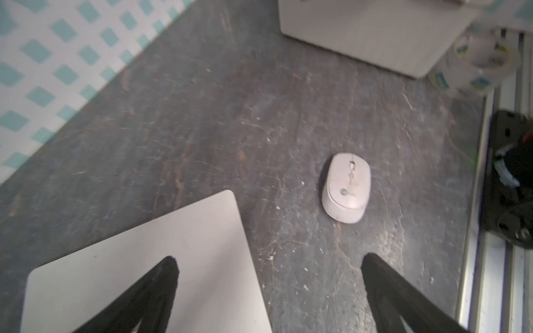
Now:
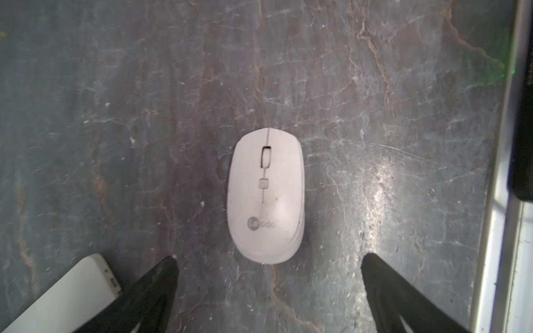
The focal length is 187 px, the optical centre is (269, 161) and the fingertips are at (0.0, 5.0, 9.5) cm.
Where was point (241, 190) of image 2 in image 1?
[337, 176]
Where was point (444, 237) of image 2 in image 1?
[443, 238]
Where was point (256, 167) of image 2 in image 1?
[346, 167]
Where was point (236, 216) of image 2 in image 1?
[333, 187]
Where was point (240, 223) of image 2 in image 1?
[335, 190]
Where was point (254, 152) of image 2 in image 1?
[345, 161]
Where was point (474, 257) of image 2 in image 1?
[460, 254]
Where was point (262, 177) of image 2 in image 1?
[350, 172]
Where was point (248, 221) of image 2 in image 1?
[340, 190]
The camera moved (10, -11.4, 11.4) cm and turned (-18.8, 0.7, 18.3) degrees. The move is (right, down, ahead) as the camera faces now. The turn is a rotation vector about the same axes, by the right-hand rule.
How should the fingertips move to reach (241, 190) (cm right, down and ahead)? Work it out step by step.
Match in image 1: (337, 176)
Lens distortion: small
Without the rotation = (337, 176) rotated by (18.8, -0.7, -18.3) degrees = (329, 92)
Parallax in y = 92 - 190 = -98 px
Pixels from centre = 92 - 161 = -69 px
Depth = (focal length × move down - pixels from centre × move ahead) / parallax = (187 × (-11.4) - (-69) × 11.4) / (-98) = (-2131.8 - (-786.6)) / (-98) = -1345.2 / (-98) = 13.7 cm
Right of the camera = (x - centre x) × depth / focal length = (241 - 269) × 13.7 / 187 = -2.1 cm
Down from the camera = (y - centre y) × depth / focal length = (190 - 161) × 13.7 / 187 = 2.1 cm
From the fingertips = (right, down, depth) - fingertips = (-2.1, 2.1, 13.7) - (0.0, 5.0, 9.5) = (-2.1, -2.9, 4.2) cm
Between the fingers? no
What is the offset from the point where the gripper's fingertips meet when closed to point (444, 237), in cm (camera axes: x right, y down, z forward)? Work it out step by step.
Match in image 1: (443, 238)
Lens distortion: small
Without the rotation = (443, 238) rotated by (18.8, -0.7, -18.3) degrees = (439, 119)
Parallax in y = 119 - 237 = -118 px
Pixels from centre = 119 - 161 = -42 px
Depth = (focal length × move down - pixels from centre × move ahead) / parallax = (187 × (-11.4) - (-42) × 11.4) / (-118) = (-2131.8 - (-478.8)) / (-118) = -1653 / (-118) = 14.0 cm
Right of the camera ≈ 13.2 cm
Down from the camera ≈ 5.3 cm
From the fingertips = (right, down, depth) - fingertips = (13.2, 5.3, 14.0) - (0.0, 5.0, 9.5) = (13.2, 0.3, 4.5) cm
Between the fingers? no
